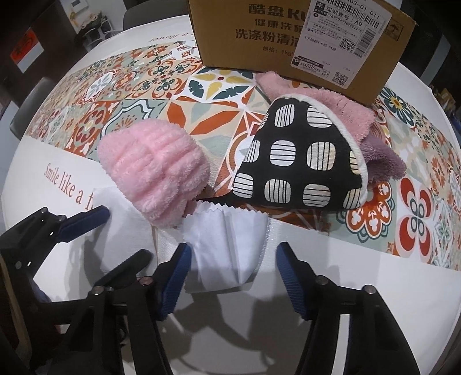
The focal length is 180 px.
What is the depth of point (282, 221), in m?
0.129
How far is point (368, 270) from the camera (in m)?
0.110
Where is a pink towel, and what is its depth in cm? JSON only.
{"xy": [154, 161], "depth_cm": 8.3}
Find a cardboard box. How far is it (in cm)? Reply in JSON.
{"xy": [250, 54], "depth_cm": 15.3}
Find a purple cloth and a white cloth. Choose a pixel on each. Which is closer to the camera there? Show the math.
Purple cloth: pixel (383, 156), depth ≈ 8.4 cm
White cloth: pixel (226, 238), depth ≈ 10.7 cm
Compare the depths: 8.4 < 10.7
Closer to the camera: purple cloth
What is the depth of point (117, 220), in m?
0.138
